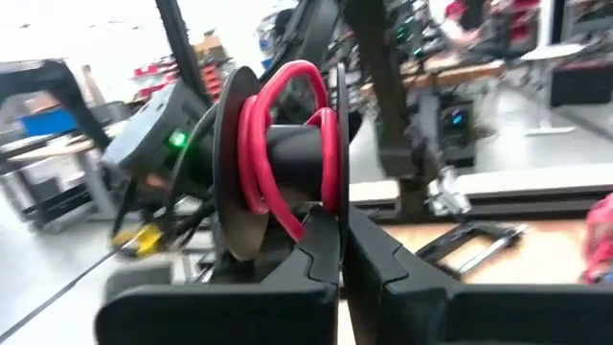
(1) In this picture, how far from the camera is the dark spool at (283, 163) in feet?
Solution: Approximately 0.4 ft
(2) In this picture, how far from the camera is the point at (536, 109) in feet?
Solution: Approximately 10.8 ft
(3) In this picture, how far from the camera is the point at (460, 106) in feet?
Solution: Approximately 7.4 ft
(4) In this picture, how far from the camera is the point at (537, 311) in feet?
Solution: Approximately 0.1 ft
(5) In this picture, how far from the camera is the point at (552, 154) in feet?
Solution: Approximately 7.6 ft
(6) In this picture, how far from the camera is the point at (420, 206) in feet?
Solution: Approximately 1.8 ft
